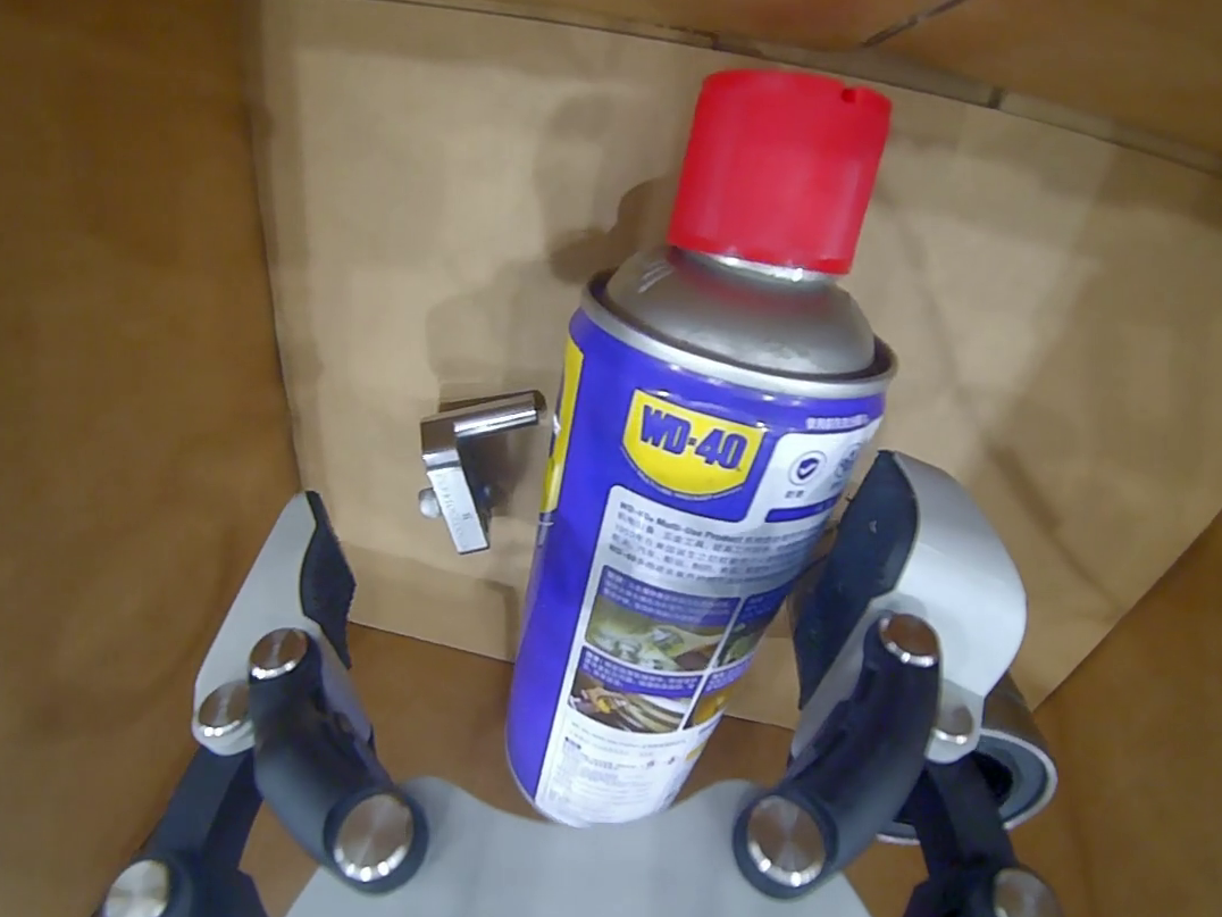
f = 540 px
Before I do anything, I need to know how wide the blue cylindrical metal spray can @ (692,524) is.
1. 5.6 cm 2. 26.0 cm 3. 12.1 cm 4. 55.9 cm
1
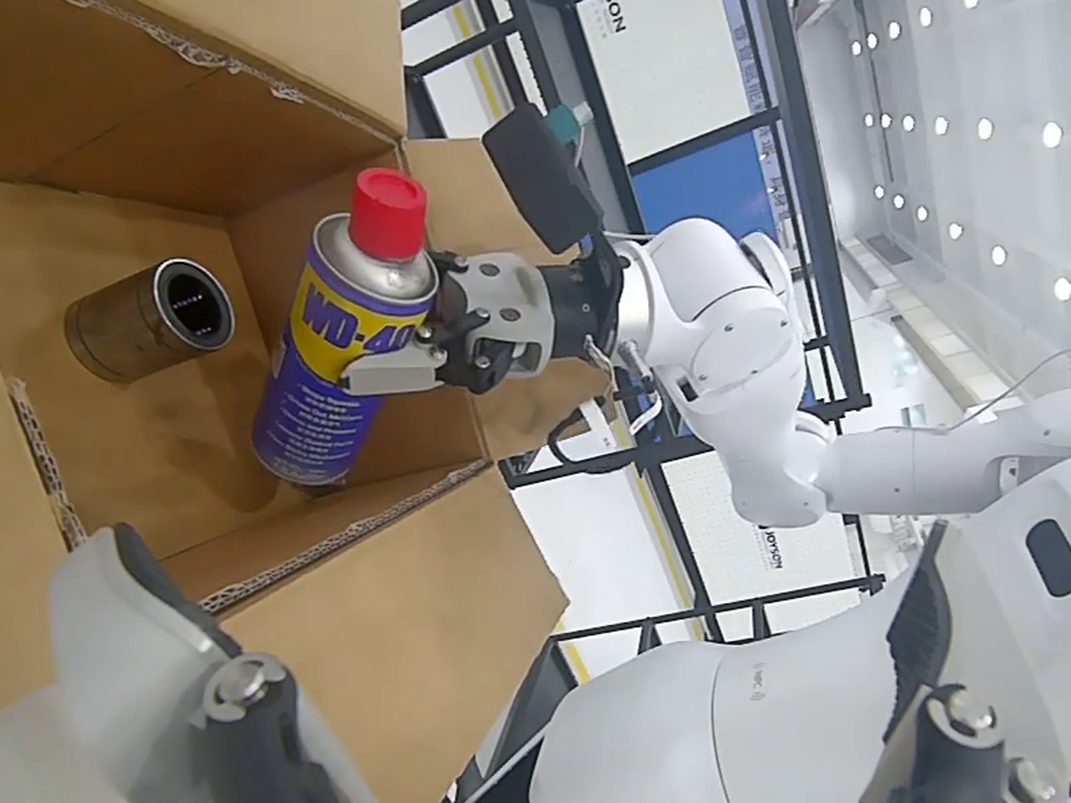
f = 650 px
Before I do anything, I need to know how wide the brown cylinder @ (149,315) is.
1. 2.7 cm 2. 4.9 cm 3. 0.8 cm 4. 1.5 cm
2
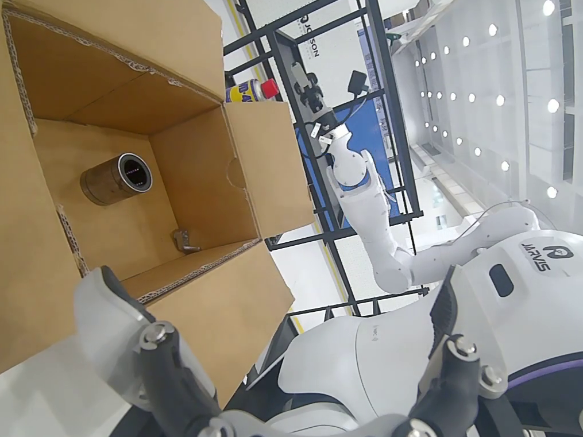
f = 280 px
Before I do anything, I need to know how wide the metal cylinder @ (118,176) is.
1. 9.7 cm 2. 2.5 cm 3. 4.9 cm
3
